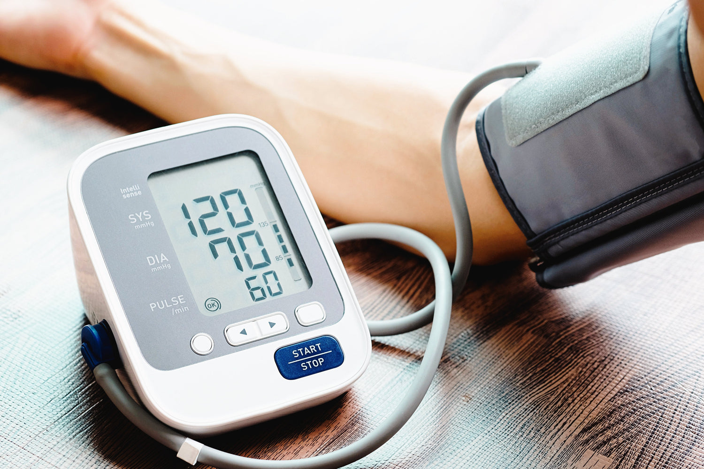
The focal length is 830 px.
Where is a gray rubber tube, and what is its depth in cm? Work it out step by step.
Location: (453, 198)
Opposite edges: (406, 331), (499, 65)
Size in pixels = √((499 − 406)² + (331 − 65)²) = 282 px
True size ≈ 15.1 cm
Depth = focal length × true size / size in pixels = 830 × 15.1 / 282 = 44.4 cm
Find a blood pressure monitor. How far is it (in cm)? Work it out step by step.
Location: (214, 275)
Opposite edges: (124, 137), (301, 407)
Size in pixels = √((301 − 124)² + (407 − 137)²) = 323 px
True size ≈ 15.5 cm
Depth = focal length × true size / size in pixels = 830 × 15.5 / 323 = 39.8 cm
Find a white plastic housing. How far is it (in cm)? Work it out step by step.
Location: (231, 373)
Opposite edges: (84, 153), (290, 412)
Size in pixels = √((290 − 84)² + (412 − 153)²) = 331 px
True size ≈ 15.1 cm
Depth = focal length × true size / size in pixels = 830 × 15.1 / 331 = 37.9 cm
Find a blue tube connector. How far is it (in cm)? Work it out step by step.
Location: (99, 345)
Opposite edges: (90, 325), (113, 367)
Size in pixels = √((113 − 90)² + (367 − 325)²) = 48 px
True size ≈ 2.2 cm
Depth = focal length × true size / size in pixels = 830 × 2.2 / 48 = 38.0 cm
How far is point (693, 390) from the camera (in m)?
0.420
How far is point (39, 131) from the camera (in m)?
0.530
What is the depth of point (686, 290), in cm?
47.2
